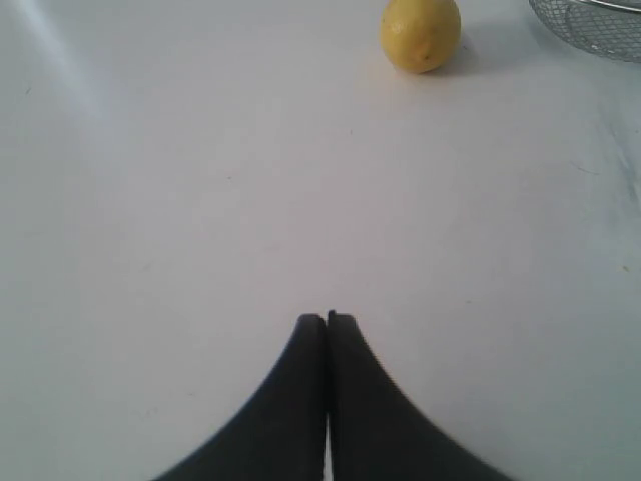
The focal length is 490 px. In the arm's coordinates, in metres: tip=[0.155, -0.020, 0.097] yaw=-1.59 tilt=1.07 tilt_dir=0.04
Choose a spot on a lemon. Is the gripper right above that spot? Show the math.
Lemon: at (419, 29)
Going straight down, the gripper lands at: (350, 466)
Offset right in the image: about 0.057 m
Offset up in the image: about 0.247 m
Image right, in the arm's axes = (cos(yaw), sin(yaw)) = (cos(-1.59), sin(-1.59)) = (-0.019, -1.000)
Image up, in the arm's axes = (-sin(yaw), cos(yaw)) = (1.000, -0.019)
Move = offset right * image right + offset up * image up = 0.057 * (-0.019, -1.000) + 0.247 * (1.000, -0.019) = (0.246, -0.062) m
Goal = tip + move = (0.155, -0.020) + (0.246, -0.062) = (0.401, -0.082) m
Distance to move = sqrt(0.246^2 + (-0.062)^2) = 0.254 m
Lined up (within 0.02 m)? 0.254 >= 0.02, so no
